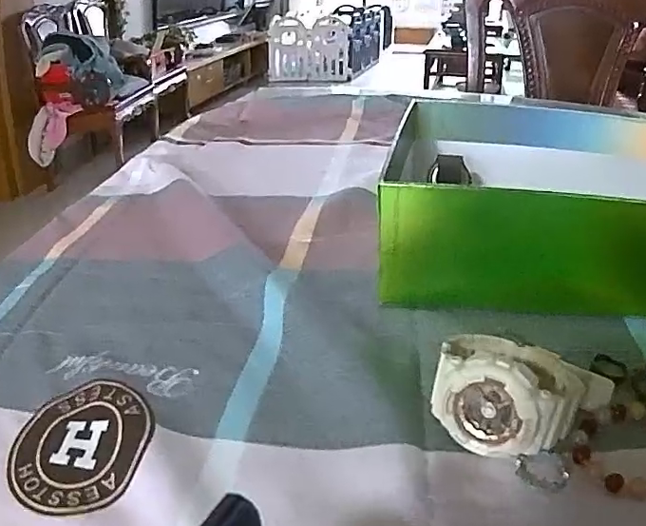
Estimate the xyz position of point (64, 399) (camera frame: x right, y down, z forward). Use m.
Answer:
(-0.139, 0.063, 0.278)

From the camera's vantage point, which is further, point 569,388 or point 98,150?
point 98,150

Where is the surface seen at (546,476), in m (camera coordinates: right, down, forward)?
(0.086, 0.084, 0.208)

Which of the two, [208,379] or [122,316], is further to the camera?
[122,316]

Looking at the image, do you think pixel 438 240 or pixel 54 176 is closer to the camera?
pixel 438 240

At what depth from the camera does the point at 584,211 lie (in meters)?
0.274

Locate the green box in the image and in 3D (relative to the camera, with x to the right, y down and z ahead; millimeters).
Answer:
(605, 257), at (148, -5, 283)

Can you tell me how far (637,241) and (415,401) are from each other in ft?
0.477

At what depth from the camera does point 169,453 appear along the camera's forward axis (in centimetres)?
23.9

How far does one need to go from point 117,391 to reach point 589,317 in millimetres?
258

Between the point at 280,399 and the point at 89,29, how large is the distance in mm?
3784

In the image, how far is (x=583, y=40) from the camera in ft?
3.323

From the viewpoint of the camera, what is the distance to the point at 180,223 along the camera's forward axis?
0.451 meters

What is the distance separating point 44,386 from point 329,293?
0.174 metres

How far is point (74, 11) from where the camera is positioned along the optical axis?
10.385ft

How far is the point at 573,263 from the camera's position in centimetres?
28.9

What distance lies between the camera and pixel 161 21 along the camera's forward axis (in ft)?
13.690

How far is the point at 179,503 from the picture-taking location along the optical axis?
0.704ft
